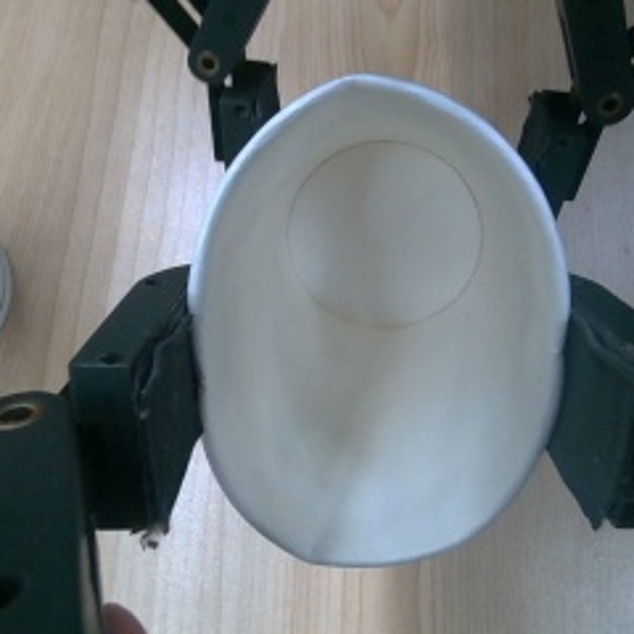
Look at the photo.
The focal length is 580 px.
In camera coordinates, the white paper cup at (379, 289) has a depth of 151 millimetres.
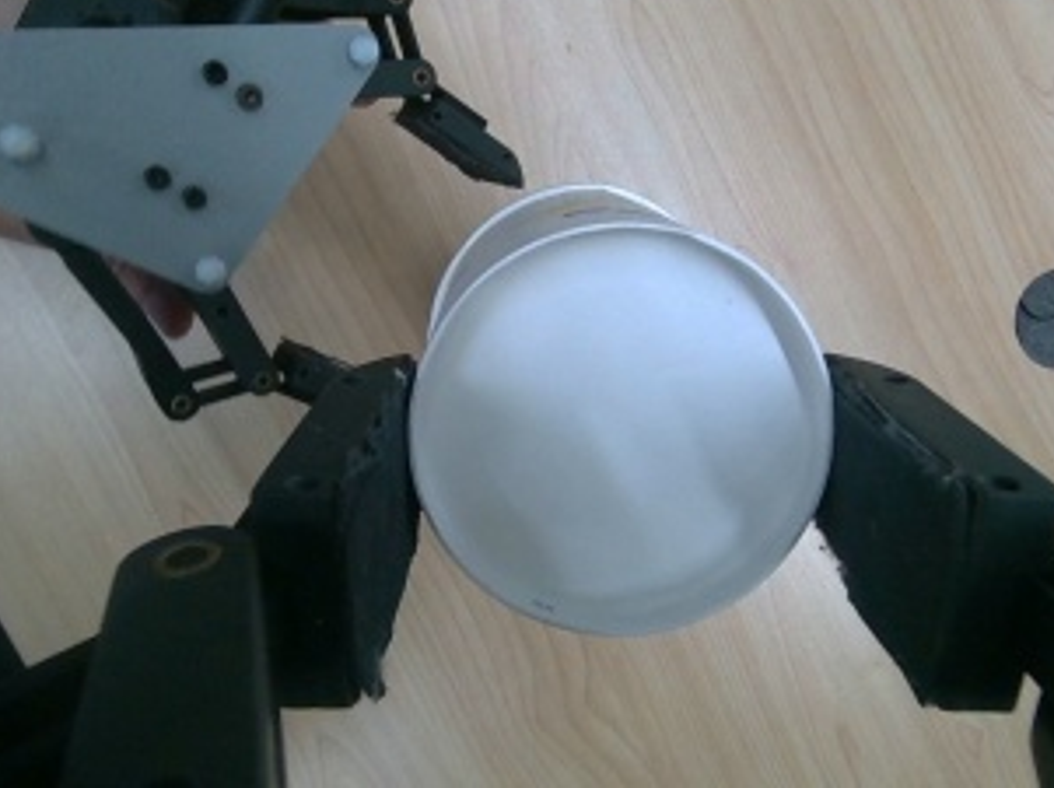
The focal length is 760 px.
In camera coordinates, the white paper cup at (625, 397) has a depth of 92 millimetres.
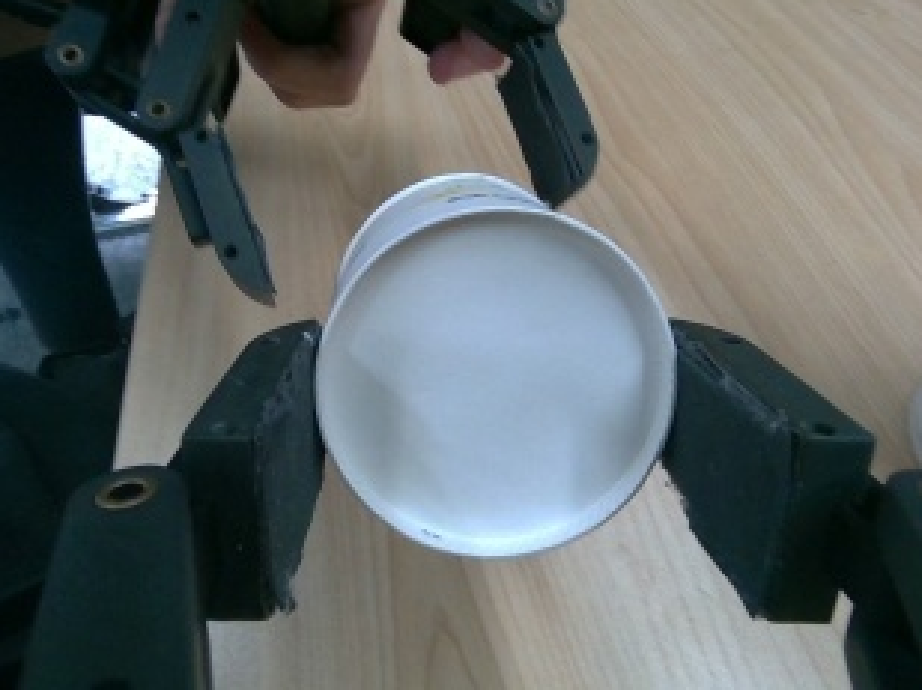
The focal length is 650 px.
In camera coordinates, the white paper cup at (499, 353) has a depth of 87 millimetres.
